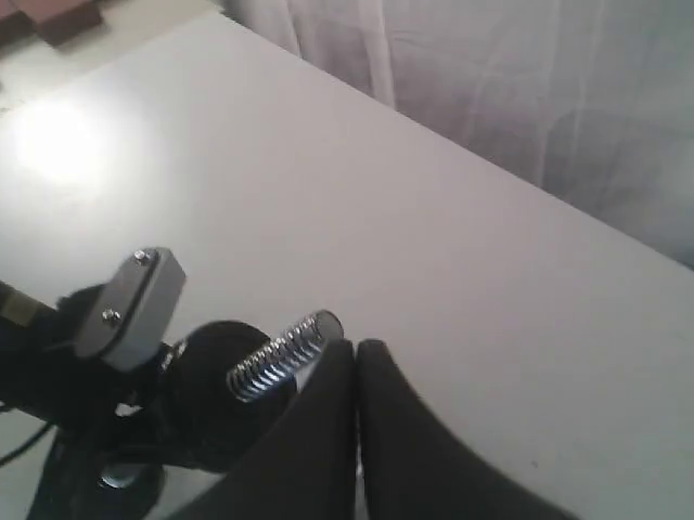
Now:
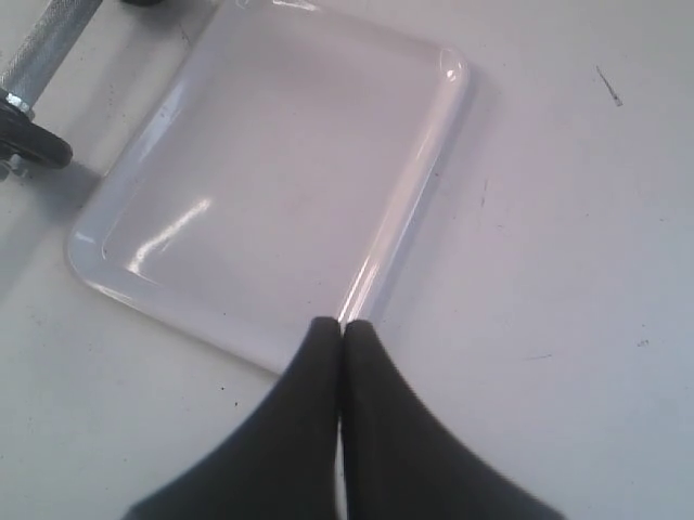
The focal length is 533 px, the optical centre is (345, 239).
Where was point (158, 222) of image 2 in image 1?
out of view
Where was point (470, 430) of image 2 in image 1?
out of view
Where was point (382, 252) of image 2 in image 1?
out of view
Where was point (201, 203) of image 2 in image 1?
out of view
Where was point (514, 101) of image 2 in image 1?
out of view
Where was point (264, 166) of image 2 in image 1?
out of view
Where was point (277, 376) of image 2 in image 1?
out of view
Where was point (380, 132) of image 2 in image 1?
out of view
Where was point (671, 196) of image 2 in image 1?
out of view
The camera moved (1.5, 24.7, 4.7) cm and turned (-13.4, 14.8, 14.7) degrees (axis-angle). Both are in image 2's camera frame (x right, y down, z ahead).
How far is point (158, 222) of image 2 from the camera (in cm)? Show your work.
Same point in image 1: out of view, so can't triangulate
Depth: about 38.0 cm
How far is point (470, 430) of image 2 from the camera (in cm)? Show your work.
Same point in image 1: out of view, so can't triangulate
Depth: about 31.8 cm
